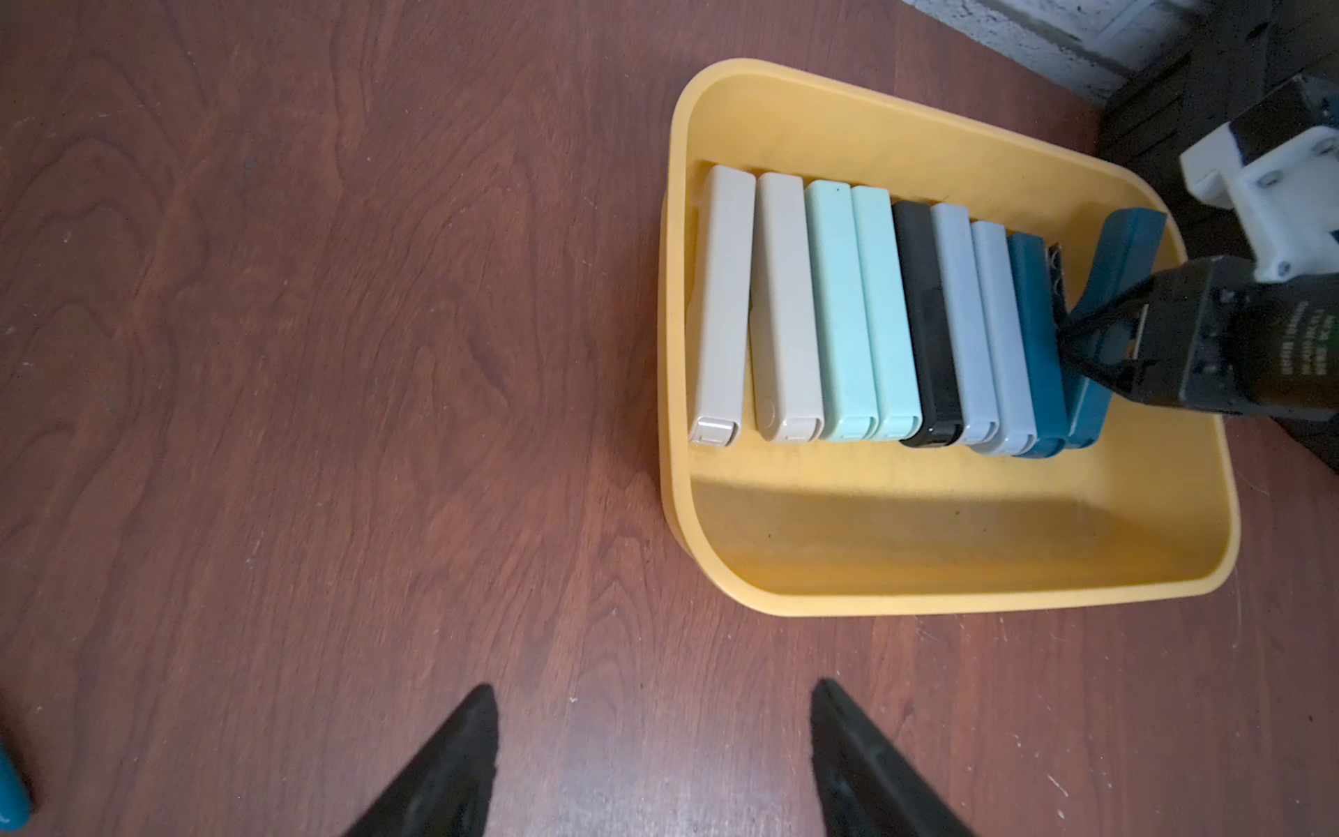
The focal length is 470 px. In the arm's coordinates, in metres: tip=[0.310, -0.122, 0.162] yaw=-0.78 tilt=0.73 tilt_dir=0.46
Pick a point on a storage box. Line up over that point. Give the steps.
Storage box: pixel (867, 527)
Going straight down, the gripper lands at: (580, 595)
Gap right in the image ≈ 0.169 m
Gap up in the image ≈ 0.029 m
Image right, in the arm's axes = (cos(yaw), sin(yaw)) = (cos(-0.78), sin(-0.78)) = (0.711, -0.703)
Image up, in the arm's axes = (-sin(yaw), cos(yaw)) = (0.703, 0.711)
Move = gap right × image right + gap up × image up = 0.169 × (0.711, -0.703) + 0.029 × (0.703, 0.711) = (0.141, -0.098) m
Target = tip + move = (0.310, -0.122) + (0.141, -0.098) = (0.451, -0.220) m
Distance to move = √(0.141² + (-0.098)²) = 0.172 m
Lined up before moving (within 0.02 m)? 0.172 ≥ 0.02, so no
